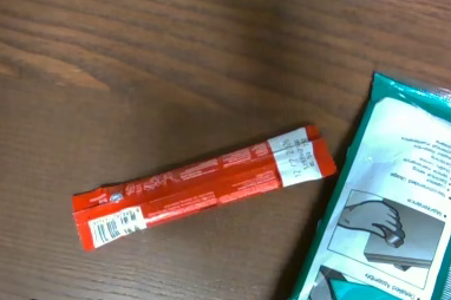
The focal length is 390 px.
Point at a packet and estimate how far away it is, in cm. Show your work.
Pixel: (118, 209)
Edge pixels: (77, 224), (326, 146)
Apparent size = sqrt((326 - 77)^2 + (224 - 146)^2) = 261 px
Real size ≈ 15.6 cm
Depth = focal length * real size / apparent size = 390 * 15.6 / 261 = 23.3 cm
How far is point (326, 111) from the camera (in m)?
0.243
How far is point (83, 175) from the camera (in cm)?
23.5
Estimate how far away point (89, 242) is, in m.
0.226
